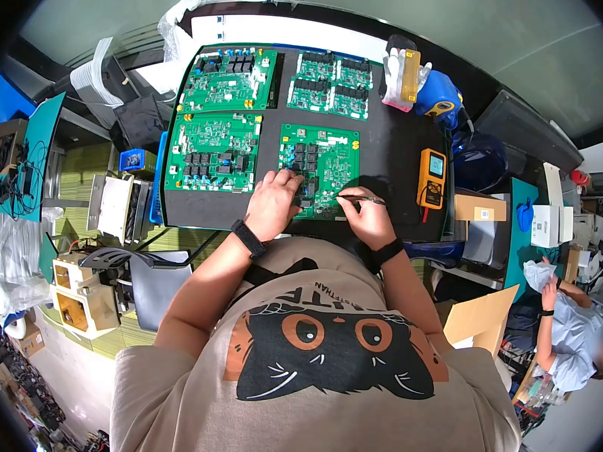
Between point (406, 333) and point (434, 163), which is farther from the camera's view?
point (434, 163)

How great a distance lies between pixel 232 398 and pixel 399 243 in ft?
1.176

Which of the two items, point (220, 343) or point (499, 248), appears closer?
point (220, 343)

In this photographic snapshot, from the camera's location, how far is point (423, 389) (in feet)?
0.480

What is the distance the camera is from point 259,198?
1.256ft

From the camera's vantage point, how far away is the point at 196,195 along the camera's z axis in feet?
1.470

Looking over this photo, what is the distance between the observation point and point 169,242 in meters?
1.244

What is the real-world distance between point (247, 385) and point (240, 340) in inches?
1.76

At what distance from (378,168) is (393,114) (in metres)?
0.157

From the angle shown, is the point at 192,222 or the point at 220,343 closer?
the point at 220,343

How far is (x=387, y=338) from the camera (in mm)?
193

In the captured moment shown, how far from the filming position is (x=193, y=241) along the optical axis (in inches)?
48.02

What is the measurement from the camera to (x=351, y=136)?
47.9 centimetres

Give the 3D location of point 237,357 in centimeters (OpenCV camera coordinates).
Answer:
(-5.6, 11.2, 17.1)

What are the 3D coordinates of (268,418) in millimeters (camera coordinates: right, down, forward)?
(-27, 144, 127)

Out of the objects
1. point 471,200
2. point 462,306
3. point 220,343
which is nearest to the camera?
point 220,343

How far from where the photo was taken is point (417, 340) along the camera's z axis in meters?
0.192

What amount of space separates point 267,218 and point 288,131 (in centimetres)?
21.6

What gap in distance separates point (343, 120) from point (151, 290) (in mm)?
975

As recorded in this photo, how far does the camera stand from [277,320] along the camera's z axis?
0.669 feet

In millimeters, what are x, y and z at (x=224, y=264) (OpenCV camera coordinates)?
(-118, 59, 336)

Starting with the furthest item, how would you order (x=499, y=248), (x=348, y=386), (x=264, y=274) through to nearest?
1. (x=499, y=248)
2. (x=264, y=274)
3. (x=348, y=386)

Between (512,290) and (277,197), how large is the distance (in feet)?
2.822
